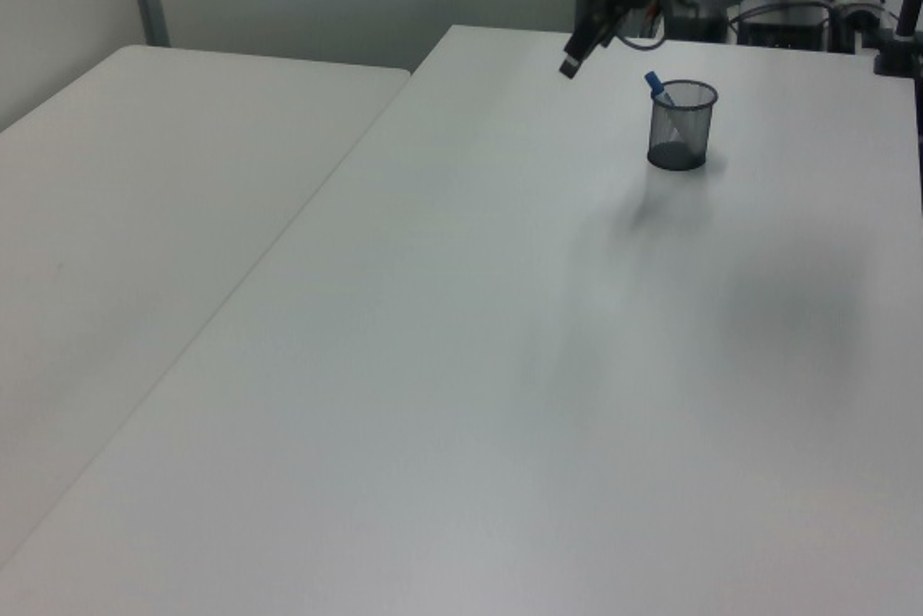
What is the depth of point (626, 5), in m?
1.19
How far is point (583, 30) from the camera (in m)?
1.21
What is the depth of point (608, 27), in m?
1.23
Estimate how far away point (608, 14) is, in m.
1.20
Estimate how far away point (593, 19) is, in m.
1.19
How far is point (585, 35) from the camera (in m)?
1.20
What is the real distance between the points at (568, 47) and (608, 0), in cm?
7.0
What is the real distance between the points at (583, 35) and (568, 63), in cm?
5.9
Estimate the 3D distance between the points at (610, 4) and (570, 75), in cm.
10.9
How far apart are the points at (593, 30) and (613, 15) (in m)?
0.04
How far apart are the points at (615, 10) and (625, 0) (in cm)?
2.0
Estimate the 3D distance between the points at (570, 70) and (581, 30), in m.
0.07
